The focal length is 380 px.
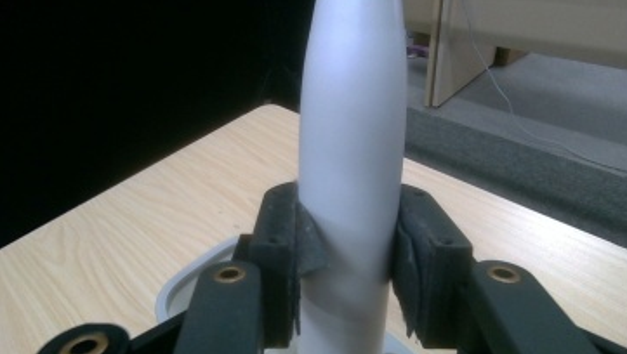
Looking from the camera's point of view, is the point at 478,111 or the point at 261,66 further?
the point at 478,111

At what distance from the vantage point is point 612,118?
5.262ft

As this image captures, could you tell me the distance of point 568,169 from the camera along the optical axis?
1.394 m

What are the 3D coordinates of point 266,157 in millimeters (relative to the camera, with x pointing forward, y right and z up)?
(488, -61, 26)

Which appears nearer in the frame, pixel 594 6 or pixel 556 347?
pixel 556 347

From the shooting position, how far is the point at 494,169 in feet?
4.894

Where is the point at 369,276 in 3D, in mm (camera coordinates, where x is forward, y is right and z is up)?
(90, 13, -24)

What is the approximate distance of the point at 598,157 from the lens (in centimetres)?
142.6

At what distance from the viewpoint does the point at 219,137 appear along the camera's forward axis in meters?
0.535

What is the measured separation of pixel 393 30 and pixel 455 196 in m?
0.347

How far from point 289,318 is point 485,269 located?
0.127ft

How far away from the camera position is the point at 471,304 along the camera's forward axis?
68 millimetres

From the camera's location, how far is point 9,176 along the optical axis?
0.646 metres

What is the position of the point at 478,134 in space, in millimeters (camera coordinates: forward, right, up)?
(1610, 698, 180)

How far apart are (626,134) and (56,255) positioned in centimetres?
190.6

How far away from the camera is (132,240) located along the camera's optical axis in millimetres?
394

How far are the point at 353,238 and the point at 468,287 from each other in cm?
2.7

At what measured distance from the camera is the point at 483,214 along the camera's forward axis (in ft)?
1.234

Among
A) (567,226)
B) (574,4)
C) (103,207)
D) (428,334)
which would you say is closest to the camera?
(428,334)

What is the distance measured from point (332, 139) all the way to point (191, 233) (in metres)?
0.344

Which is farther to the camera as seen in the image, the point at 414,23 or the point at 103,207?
the point at 414,23

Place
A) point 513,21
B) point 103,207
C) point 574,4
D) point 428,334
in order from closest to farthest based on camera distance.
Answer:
point 428,334
point 103,207
point 574,4
point 513,21

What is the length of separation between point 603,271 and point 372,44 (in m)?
0.346
